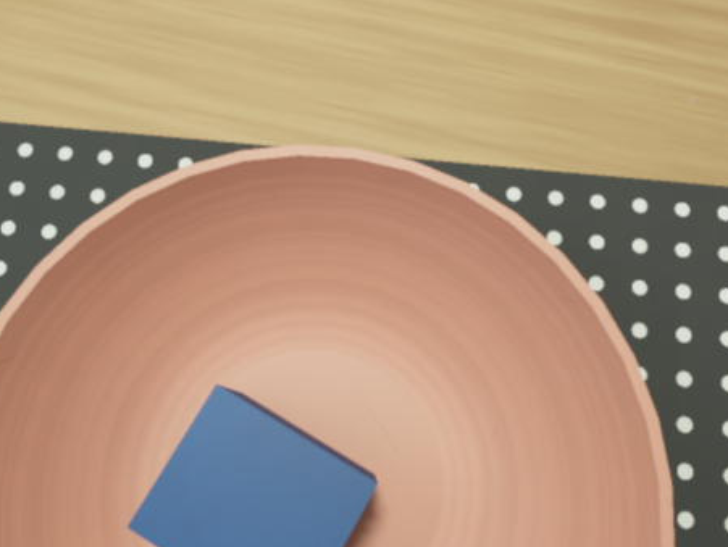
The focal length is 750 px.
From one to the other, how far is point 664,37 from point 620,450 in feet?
0.482

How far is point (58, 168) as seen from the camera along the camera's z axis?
24.6 centimetres

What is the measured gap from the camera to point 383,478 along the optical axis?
222 mm

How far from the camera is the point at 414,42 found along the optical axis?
0.257 meters

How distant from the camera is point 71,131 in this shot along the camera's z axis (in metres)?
0.248

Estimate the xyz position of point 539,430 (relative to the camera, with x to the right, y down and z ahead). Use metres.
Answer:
(0.049, 0.043, 0.213)

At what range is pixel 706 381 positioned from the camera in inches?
9.15

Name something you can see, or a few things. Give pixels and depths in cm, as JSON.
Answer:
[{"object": "block", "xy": [255, 505], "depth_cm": 18.0}, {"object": "bowl", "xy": [362, 362], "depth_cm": 22.9}]

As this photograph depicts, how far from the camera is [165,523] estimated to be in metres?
0.179

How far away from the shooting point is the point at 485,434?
0.222m

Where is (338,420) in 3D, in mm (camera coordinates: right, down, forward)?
(-8, 43, 226)

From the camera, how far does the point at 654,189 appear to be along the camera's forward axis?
245 millimetres
